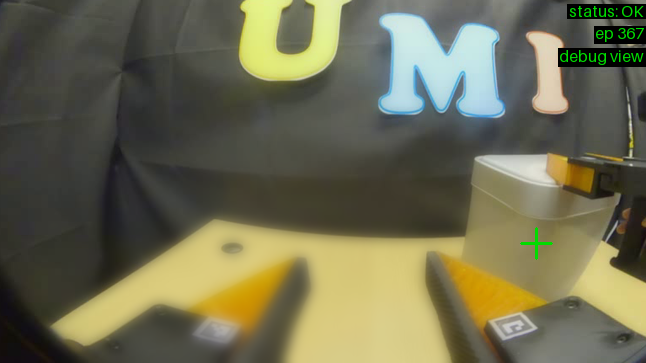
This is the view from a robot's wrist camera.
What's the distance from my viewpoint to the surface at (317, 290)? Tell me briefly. Its depth is about 51.6 centimetres.
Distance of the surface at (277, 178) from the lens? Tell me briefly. It's roughly 78.7 centimetres from the lens.
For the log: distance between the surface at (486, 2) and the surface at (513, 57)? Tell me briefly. approx 24.5 centimetres
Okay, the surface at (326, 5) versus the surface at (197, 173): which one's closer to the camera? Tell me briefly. The surface at (326, 5) is closer to the camera.
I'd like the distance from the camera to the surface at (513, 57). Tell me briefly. I'd estimate 61.4 centimetres.
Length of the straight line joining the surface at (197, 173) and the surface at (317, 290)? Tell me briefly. About 56.1 centimetres.
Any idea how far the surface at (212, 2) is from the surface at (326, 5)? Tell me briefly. About 39.9 centimetres apart.
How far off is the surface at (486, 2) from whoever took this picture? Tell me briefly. Close to 57.7 centimetres.
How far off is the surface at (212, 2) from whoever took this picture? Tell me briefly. Looks like 65.7 centimetres.
